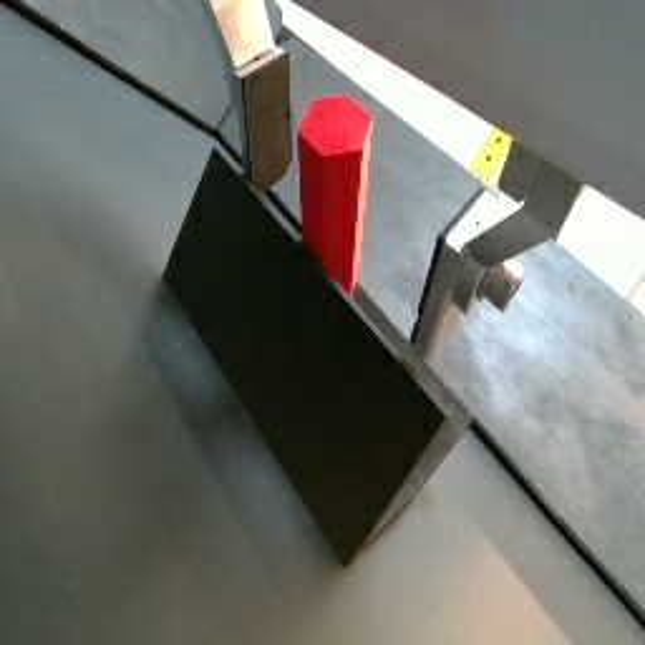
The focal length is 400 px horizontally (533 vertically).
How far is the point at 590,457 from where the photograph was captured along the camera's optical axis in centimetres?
30.6

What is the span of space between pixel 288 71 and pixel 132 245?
0.293 ft

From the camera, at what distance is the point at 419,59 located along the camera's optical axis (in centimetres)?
7.5

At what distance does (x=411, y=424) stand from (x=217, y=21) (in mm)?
112

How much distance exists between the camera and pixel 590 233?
0.463 meters

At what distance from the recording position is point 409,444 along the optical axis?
0.113 metres

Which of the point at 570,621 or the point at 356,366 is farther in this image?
the point at 570,621

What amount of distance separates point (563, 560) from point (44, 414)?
0.950 ft

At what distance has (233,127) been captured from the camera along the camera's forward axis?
0.493m

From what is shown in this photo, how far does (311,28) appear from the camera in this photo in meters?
0.636

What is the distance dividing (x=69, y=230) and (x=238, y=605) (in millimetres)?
124

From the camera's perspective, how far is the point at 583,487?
296 millimetres

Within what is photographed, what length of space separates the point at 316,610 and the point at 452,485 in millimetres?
139

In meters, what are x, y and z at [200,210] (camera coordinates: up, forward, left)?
(0.036, 0.162, 0.047)

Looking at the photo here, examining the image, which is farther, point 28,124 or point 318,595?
point 28,124

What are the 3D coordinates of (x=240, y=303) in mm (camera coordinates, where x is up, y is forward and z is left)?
(6, 149, 28)

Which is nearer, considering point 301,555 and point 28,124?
point 301,555

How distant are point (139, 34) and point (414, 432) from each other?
16.60 inches

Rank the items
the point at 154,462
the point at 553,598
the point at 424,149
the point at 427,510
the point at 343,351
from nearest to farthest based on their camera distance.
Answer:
the point at 154,462 → the point at 343,351 → the point at 427,510 → the point at 553,598 → the point at 424,149

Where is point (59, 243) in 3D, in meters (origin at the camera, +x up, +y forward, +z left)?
(0.022, 0.142, 0.093)

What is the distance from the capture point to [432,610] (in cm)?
13.4

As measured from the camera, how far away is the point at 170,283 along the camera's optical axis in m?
0.171

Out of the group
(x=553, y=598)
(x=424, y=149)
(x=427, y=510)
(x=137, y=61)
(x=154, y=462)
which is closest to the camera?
(x=154, y=462)
